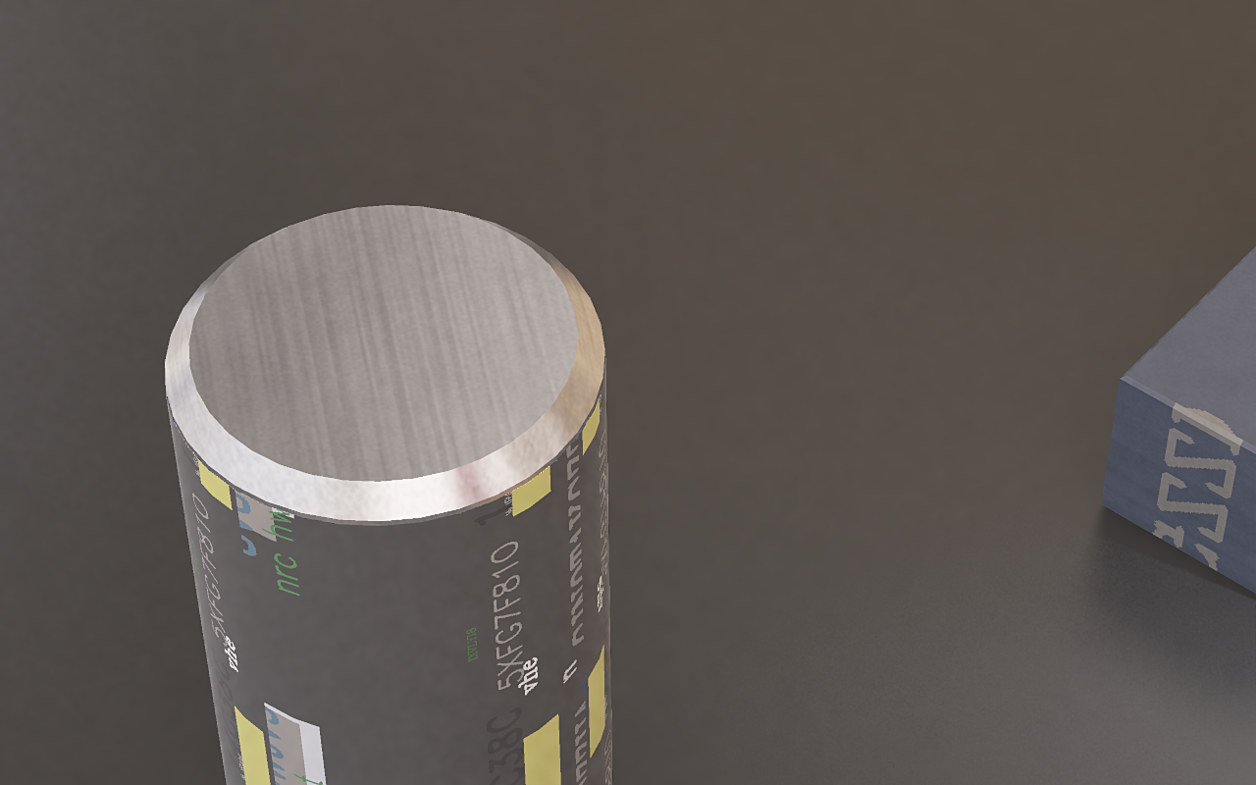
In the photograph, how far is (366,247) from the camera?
1.660ft

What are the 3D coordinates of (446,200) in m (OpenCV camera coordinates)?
(-0.038, -0.040, 0.692)

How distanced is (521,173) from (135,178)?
8.1 centimetres

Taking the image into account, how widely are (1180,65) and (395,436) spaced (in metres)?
0.297

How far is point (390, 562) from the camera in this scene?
18.86 inches

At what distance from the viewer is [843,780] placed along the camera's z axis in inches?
23.11

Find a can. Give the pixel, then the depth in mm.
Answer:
(398, 504), 473 mm

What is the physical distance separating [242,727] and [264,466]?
0.067 meters

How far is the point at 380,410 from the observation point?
482mm

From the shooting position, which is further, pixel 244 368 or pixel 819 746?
pixel 819 746

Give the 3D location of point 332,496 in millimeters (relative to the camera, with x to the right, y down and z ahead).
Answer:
(-42, 15, 473)

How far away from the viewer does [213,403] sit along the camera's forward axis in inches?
19.03

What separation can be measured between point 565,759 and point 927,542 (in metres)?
0.118

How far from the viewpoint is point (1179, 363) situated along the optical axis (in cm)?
60.7

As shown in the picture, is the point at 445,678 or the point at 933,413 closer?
the point at 445,678

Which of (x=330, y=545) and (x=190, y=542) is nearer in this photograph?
(x=330, y=545)

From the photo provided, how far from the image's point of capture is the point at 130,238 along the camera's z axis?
0.685m

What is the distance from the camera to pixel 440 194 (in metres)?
0.693
